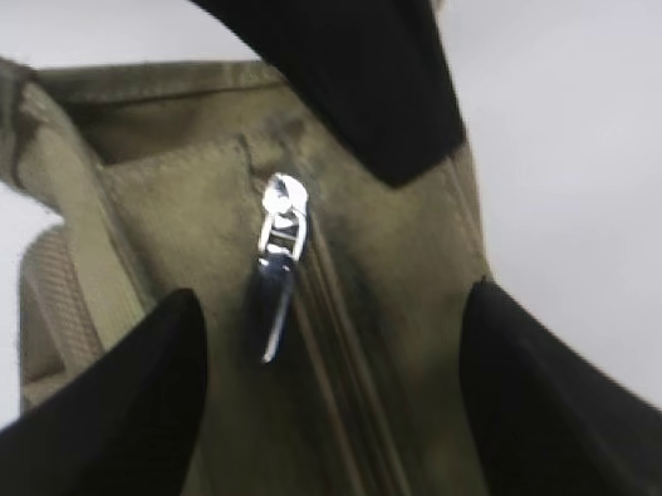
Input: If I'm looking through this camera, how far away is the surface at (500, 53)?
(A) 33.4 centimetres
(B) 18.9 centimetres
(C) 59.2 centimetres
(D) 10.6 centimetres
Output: A
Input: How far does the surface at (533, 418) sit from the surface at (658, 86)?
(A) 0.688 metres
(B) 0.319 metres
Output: B
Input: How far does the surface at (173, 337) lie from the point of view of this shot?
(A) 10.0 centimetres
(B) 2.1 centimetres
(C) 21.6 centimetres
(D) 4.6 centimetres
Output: A
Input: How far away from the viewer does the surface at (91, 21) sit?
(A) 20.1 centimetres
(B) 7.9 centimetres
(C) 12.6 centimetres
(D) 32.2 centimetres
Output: D
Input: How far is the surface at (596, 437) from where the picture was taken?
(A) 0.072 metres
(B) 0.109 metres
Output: A
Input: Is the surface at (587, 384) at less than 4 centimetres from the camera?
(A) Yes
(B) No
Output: B
